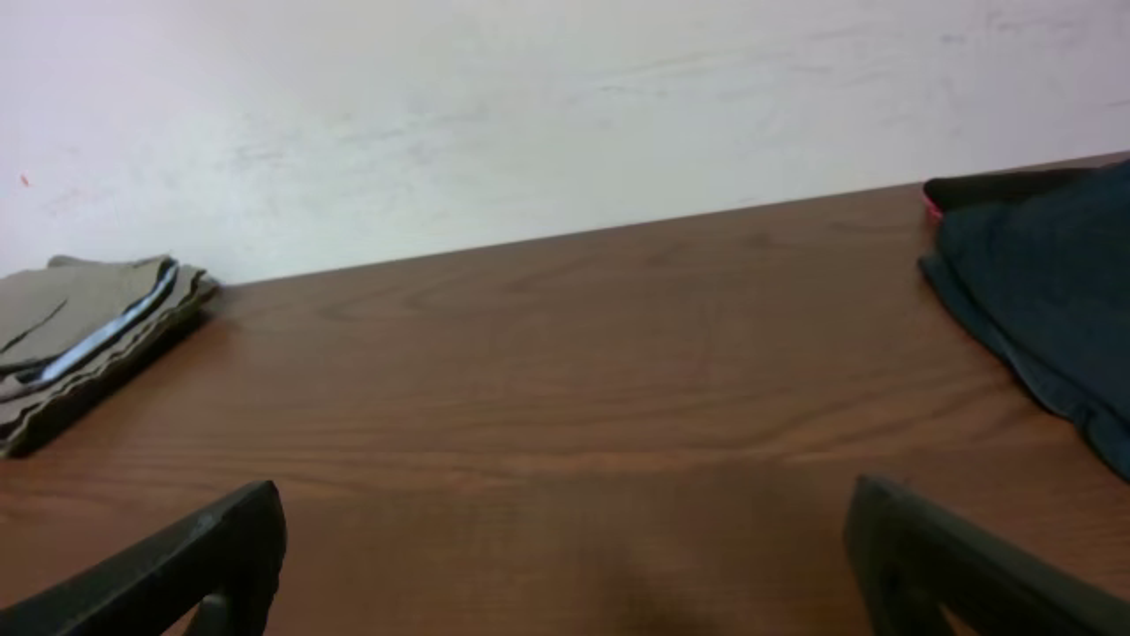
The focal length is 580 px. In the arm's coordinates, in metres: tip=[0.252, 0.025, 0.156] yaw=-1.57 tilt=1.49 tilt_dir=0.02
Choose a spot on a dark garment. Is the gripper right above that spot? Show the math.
Dark garment: at (1026, 271)
Going straight down, the gripper lands: below the picture
Error right in the picture ≈ 0.286 m
Error up in the picture ≈ 0.286 m
Picture right, in the arm's axes = (cos(yaw), sin(yaw)) = (cos(-1.57), sin(-1.57)) = (0.001, -1.000)
Picture up, in the arm's axes = (-sin(yaw), cos(yaw)) = (1.000, 0.001)
Move = error right · picture right + error up · picture up = 0.286 · (0.001, -1.000) + 0.286 · (1.000, 0.001) = (0.286, -0.286) m
Target = tip + move = (0.252, 0.025) + (0.286, -0.286) = (0.538, -0.261) m
Length of the move = √(0.286² + (-0.286)²) = 0.404 m
Lined up (within 0.02 m)? 0.404 ≥ 0.02, so no
